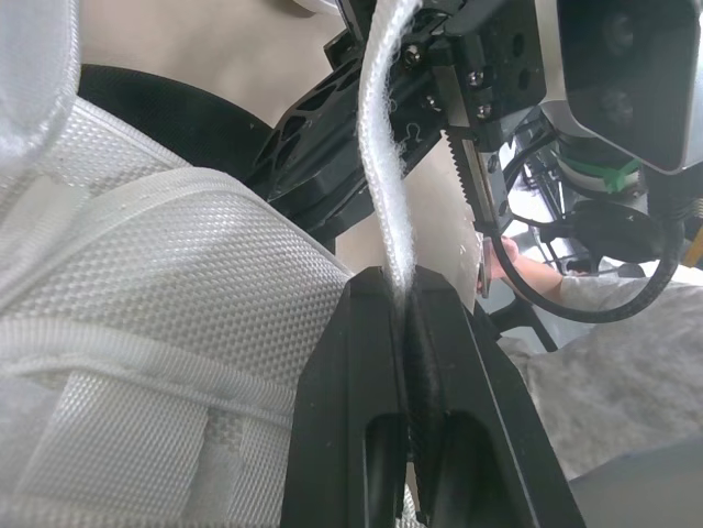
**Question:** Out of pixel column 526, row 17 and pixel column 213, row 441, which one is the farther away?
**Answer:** pixel column 526, row 17

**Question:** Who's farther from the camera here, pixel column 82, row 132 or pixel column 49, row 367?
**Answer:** pixel column 82, row 132

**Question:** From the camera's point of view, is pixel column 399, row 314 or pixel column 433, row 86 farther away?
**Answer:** pixel column 433, row 86

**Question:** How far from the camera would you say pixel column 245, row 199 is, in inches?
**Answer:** 3.6

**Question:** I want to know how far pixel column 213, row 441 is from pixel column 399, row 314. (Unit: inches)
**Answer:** 1.5

